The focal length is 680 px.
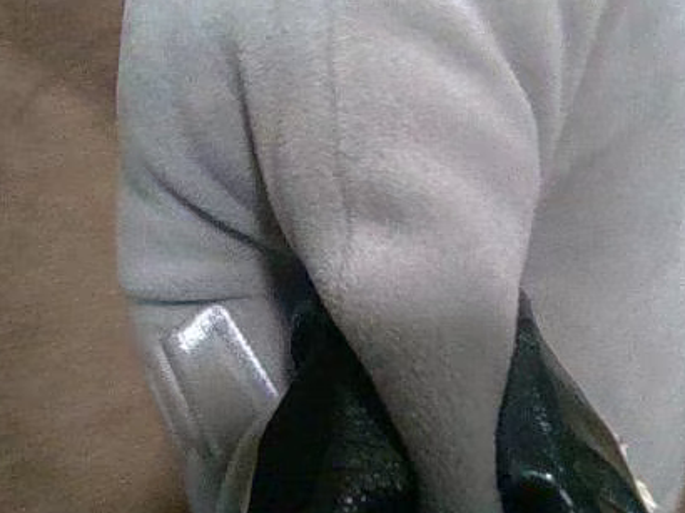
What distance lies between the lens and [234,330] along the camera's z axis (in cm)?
11.0

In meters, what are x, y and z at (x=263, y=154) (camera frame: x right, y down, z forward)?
(-0.009, -0.011, 0.076)

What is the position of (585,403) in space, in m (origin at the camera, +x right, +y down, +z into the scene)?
(0.024, 0.015, 0.069)

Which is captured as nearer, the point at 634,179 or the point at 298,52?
the point at 298,52

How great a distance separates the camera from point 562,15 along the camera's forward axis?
91 mm

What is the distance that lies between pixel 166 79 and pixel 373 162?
0.041 meters

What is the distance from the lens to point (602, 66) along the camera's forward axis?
107 millimetres

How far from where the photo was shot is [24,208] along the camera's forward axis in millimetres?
258

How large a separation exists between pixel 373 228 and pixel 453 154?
0.011 m

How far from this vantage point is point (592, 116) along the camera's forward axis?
10.9cm

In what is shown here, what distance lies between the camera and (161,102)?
0.095 meters

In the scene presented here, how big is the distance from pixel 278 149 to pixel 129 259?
54mm

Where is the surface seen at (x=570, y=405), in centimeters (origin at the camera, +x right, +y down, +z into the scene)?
(2.2, 1.4, 6.6)

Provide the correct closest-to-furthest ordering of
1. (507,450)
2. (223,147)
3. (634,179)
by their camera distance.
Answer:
(507,450)
(223,147)
(634,179)

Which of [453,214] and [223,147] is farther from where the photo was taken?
[223,147]

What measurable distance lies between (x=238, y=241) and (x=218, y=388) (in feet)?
0.079

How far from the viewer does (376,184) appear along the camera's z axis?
0.065 m

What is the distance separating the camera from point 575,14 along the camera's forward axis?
95mm

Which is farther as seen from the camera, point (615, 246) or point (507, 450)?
point (615, 246)

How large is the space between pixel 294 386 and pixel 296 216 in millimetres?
17

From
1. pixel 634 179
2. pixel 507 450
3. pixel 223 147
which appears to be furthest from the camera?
pixel 634 179

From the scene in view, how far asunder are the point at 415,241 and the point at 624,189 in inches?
2.76

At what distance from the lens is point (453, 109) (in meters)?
0.069
